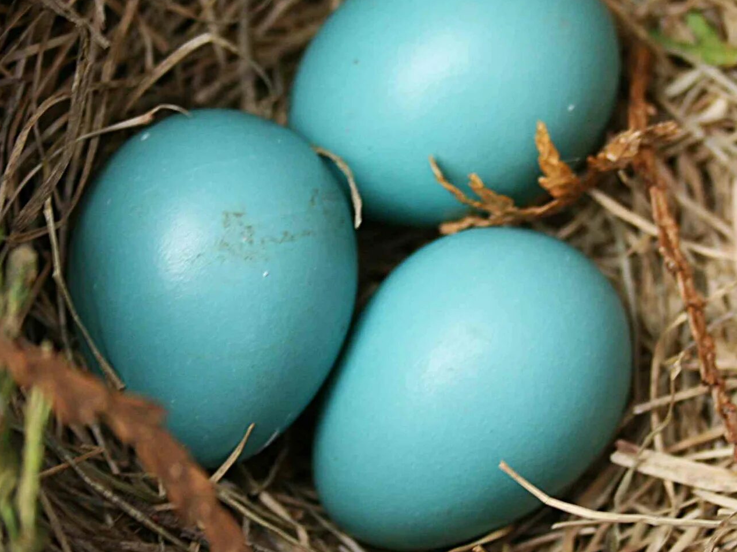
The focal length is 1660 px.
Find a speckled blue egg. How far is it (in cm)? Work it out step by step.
Position in the image: (216, 273)
Opposite edges: (195, 112), (247, 450)
Apparent span = √((247 - 195)² + (450 - 112)²) = 342 px
Physical span ≈ 2.7 cm
Distance = focal length × physical span / apparent span = 1660 × 2.7 / 342 = 13.1 cm
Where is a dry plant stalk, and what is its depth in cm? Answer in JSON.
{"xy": [683, 268], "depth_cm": 14.6}
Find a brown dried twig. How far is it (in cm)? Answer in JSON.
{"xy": [159, 458], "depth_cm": 10.8}
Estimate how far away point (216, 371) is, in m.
0.13
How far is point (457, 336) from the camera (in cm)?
13.3
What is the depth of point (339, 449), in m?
0.14
